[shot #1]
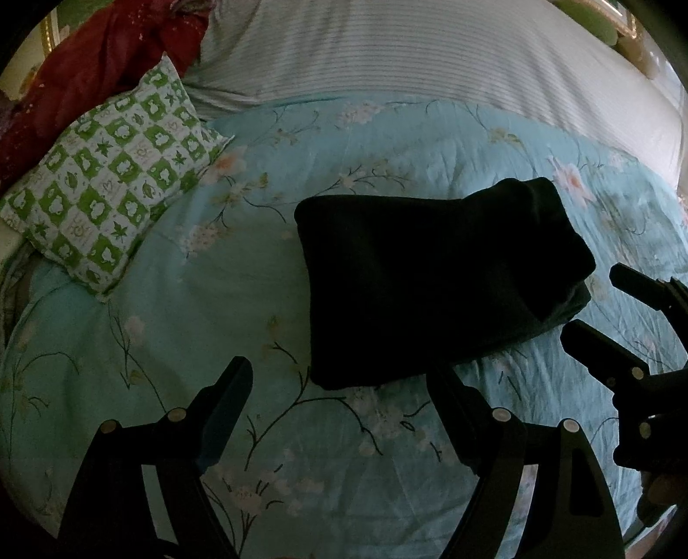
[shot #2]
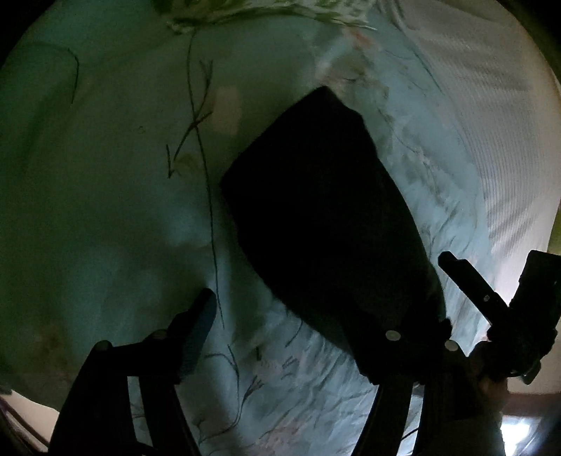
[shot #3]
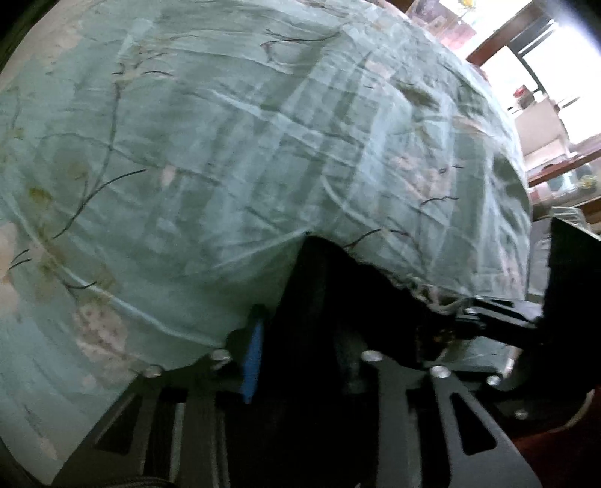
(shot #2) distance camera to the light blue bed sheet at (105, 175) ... 9 centimeters
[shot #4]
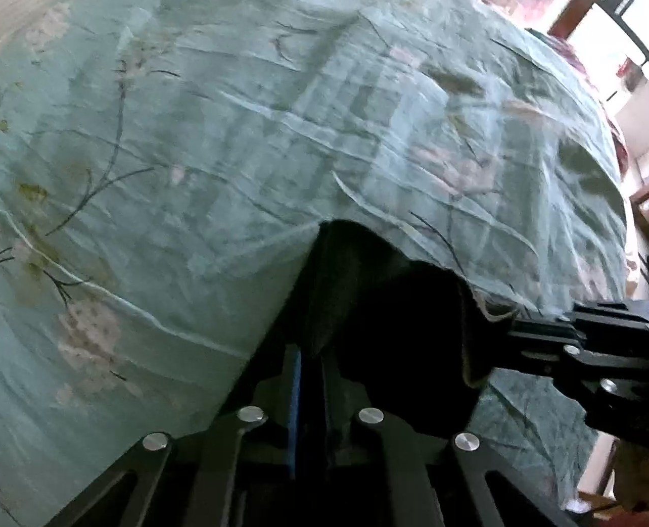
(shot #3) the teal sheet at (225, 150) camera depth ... 13 centimeters
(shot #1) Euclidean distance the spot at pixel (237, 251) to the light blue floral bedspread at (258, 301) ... 7 centimeters
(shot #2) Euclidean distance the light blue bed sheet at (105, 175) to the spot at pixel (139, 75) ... 8 centimeters
